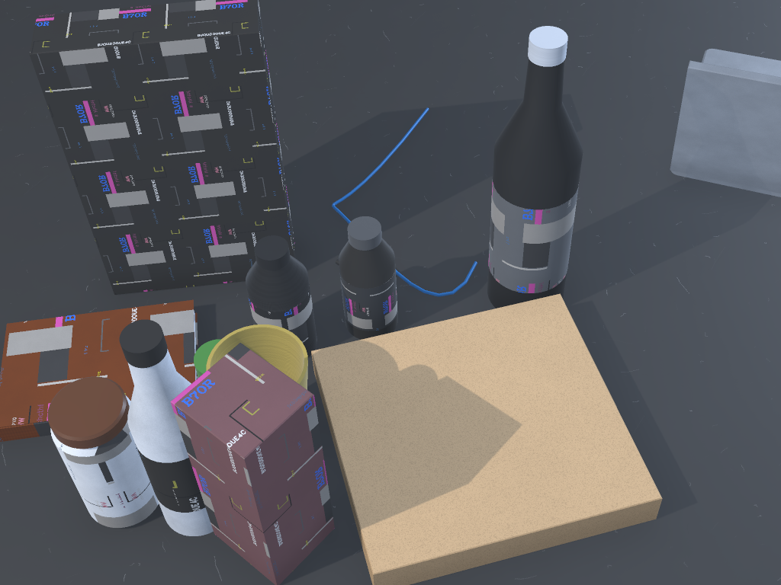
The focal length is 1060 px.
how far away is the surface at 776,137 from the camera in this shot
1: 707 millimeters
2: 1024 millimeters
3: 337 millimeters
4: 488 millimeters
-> 2: 1024 millimeters
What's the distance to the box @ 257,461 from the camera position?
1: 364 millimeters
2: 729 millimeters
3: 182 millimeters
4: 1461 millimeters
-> 2: 729 millimeters
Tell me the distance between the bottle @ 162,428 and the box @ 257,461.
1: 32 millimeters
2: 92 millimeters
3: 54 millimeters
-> 2: 92 millimeters
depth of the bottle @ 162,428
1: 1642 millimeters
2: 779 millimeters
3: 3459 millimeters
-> 2: 779 millimeters
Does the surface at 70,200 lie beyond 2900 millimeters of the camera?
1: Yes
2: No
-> 2: No
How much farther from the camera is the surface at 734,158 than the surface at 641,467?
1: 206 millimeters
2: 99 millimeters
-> 1: 206 millimeters
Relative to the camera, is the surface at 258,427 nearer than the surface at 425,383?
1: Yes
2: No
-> 1: Yes
